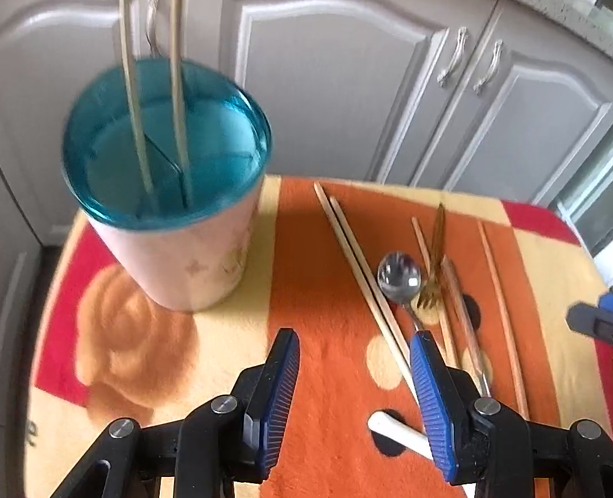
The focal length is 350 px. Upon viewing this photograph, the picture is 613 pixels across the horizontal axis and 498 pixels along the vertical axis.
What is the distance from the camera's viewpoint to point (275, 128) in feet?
1.85

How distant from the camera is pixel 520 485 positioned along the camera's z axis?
4.7 centimetres

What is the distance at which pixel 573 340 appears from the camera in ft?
0.90

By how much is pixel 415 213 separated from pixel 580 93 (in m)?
0.53

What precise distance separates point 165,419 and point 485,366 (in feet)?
0.81

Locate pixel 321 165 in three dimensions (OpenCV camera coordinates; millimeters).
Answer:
(26, -156, 642)

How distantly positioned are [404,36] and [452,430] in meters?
0.52

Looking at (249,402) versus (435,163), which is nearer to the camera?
(249,402)

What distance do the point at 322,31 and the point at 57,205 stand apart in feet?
2.15

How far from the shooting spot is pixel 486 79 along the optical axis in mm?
482

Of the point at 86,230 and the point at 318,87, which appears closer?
the point at 86,230

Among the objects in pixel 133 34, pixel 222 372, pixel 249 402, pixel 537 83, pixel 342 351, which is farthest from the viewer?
pixel 537 83

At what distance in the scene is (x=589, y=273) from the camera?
336 millimetres

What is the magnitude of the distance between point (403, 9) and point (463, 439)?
1.684ft

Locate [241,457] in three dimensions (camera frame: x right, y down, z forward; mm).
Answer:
(-16, 47, 69)

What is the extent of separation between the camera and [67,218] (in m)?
0.68

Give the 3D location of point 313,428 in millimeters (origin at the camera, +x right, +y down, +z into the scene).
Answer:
(2, 119, 211)

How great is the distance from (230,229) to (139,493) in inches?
5.56

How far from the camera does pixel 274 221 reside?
309 mm

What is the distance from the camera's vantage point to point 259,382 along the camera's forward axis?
0.299 ft

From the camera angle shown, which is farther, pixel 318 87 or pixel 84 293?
pixel 318 87

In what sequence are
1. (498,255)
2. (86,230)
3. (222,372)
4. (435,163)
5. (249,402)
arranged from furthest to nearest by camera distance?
(435,163)
(498,255)
(86,230)
(222,372)
(249,402)

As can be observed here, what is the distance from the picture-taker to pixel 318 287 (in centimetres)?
27.7
